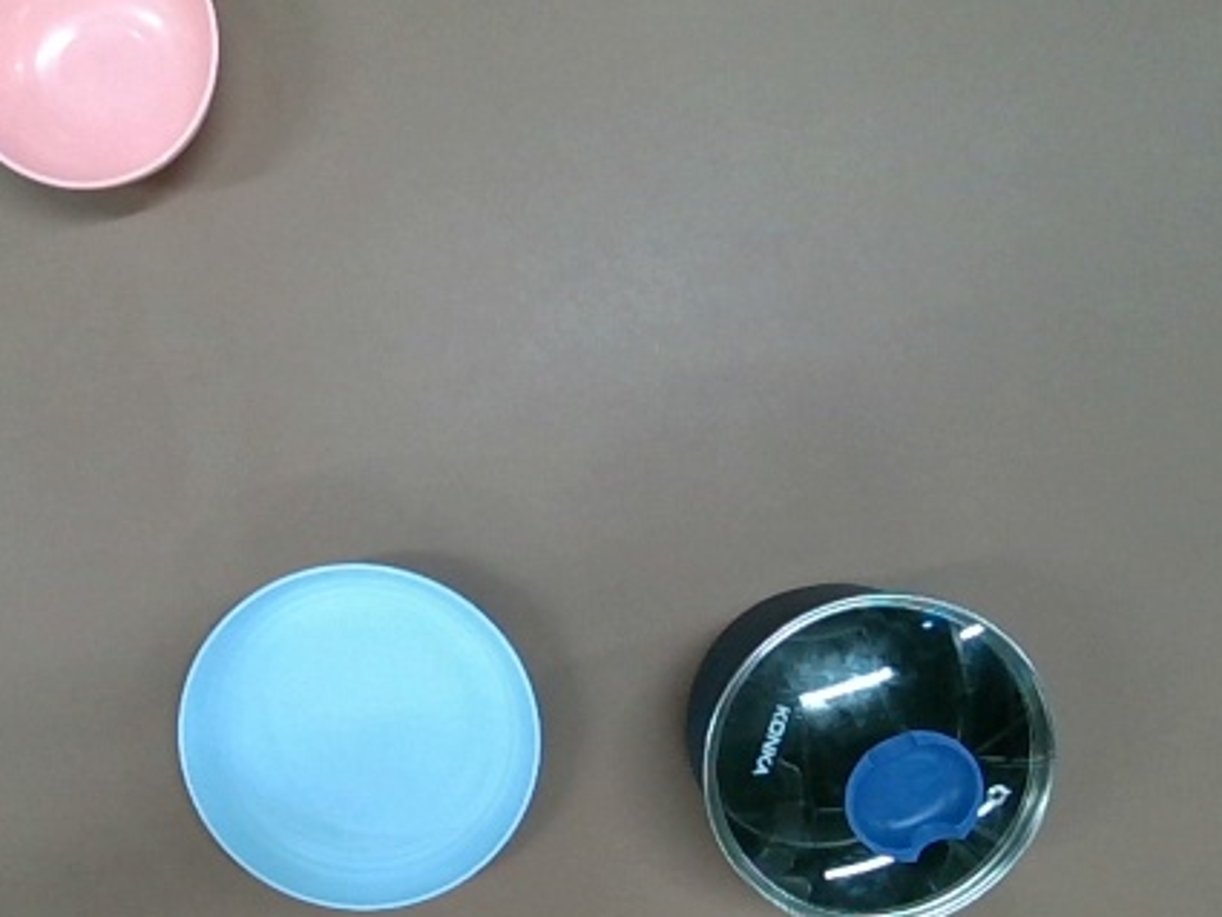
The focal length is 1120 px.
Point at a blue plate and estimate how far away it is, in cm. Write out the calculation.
Pixel: (360, 725)
Edge pixels: (179, 737), (539, 737)
Apparent size = 539 − 179 = 360 px
True size ≈ 20.0 cm
Distance from the camera = focal length × true size / apparent size = 1120 × 20.0 / 360 = 62.2 cm
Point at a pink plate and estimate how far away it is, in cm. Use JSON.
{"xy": [73, 24], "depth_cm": 56.7}
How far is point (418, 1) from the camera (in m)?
0.567
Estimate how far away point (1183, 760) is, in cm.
62.1
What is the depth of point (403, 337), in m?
0.598
